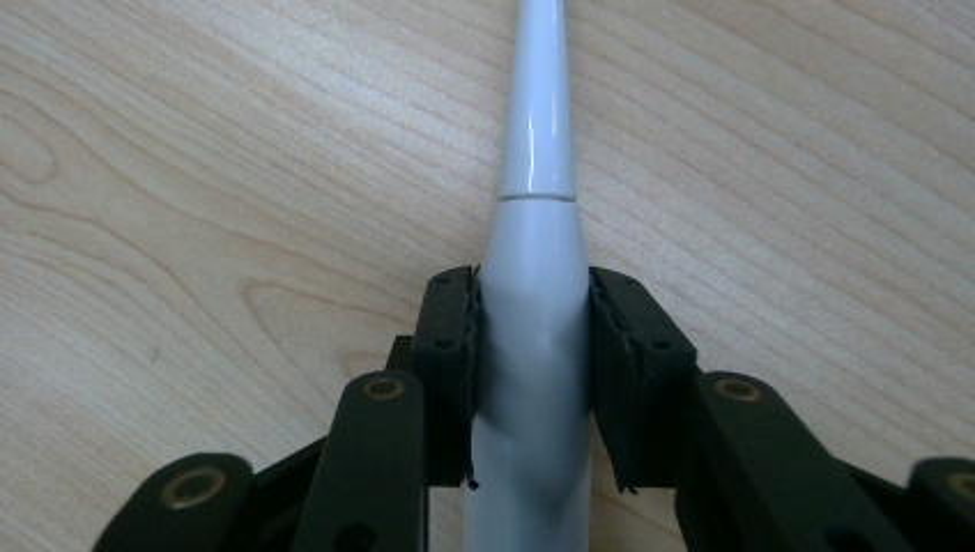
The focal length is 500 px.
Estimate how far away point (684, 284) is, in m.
0.111
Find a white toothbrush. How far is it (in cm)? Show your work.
Position in the image: (530, 346)
Edges: (479, 276), (587, 276)
Apparent size = 587 - 479 = 108 px
True size ~ 1.9 cm
Depth = focal length * true size / apparent size = 500 * 1.9 / 108 = 8.8 cm
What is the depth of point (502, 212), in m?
0.088
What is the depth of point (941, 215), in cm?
10.8
